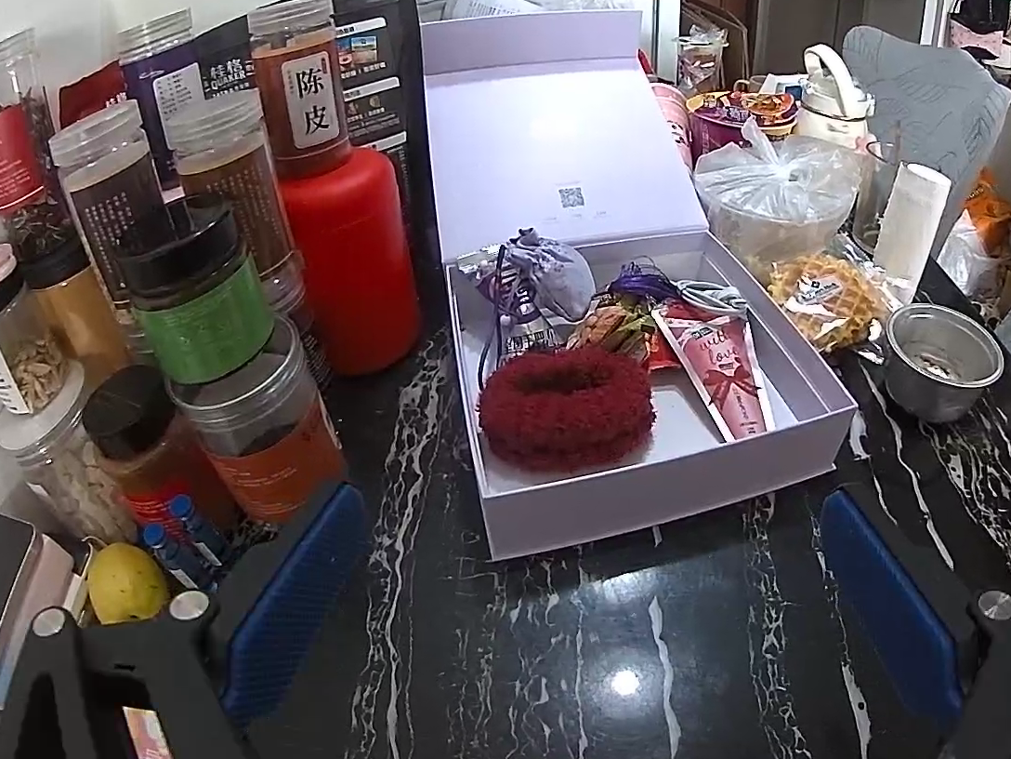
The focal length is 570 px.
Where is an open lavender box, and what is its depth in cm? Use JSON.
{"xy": [795, 445], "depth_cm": 30.6}
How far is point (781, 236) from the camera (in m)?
0.440
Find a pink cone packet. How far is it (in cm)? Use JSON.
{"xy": [721, 375], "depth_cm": 37.0}
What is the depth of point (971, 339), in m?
0.371
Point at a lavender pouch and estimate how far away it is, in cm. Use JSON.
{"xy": [544, 279], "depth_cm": 38.1}
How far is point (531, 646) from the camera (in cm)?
25.2
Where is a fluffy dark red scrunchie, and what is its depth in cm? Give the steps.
Pixel: (565, 407)
Edges: (479, 422), (651, 398)
Apparent span = √((651 - 479)² + (422 - 398)²) = 174 px
Physical span ≈ 10.2 cm
Distance from the camera = focal length · physical span / apparent span = 570 · 10.2 / 174 = 33.4 cm
